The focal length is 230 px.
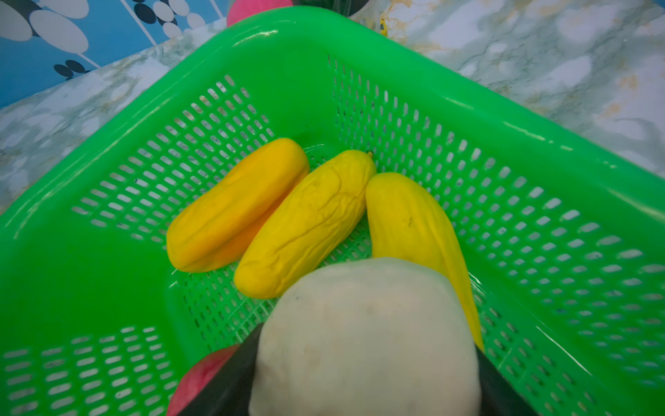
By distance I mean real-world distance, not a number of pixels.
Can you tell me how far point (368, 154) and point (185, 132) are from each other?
0.130 m

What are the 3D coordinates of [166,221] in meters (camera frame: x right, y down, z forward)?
(-0.145, 0.015, 0.182)

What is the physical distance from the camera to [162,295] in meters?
0.190

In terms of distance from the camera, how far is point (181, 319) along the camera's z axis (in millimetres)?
186

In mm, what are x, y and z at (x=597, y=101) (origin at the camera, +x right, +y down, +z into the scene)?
(208, -79, 195)

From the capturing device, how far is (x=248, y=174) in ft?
0.541

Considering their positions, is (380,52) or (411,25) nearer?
(380,52)

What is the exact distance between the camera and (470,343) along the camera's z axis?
6.5 centimetres

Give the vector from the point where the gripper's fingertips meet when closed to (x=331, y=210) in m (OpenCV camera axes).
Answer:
(-0.011, -0.044, 0.056)

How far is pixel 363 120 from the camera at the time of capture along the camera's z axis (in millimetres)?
164

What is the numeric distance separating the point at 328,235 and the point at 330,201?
0.021 metres

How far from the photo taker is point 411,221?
0.423ft

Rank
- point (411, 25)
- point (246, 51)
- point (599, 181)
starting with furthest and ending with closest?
point (411, 25), point (246, 51), point (599, 181)

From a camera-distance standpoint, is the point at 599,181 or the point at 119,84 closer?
the point at 599,181

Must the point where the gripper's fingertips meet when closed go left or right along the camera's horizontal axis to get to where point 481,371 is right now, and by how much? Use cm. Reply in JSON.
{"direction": "right", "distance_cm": 3.5}

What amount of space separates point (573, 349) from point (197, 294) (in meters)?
0.267

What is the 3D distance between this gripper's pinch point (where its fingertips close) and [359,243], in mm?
92

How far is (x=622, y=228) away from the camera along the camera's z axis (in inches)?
3.43

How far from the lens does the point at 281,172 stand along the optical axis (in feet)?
0.547

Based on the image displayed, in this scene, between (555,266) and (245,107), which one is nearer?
(555,266)

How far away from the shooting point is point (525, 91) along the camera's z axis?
0.689ft

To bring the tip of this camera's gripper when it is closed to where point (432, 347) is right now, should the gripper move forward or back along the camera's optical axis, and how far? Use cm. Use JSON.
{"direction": "back", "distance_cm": 3.4}

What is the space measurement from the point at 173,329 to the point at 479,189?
0.781 feet

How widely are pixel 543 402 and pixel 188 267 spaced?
0.240 metres

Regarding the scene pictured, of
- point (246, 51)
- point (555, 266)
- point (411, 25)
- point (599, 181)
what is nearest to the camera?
point (599, 181)

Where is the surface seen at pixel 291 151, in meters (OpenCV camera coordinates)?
(-0.043, -0.034, 0.171)

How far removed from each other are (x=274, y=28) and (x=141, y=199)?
0.475 ft
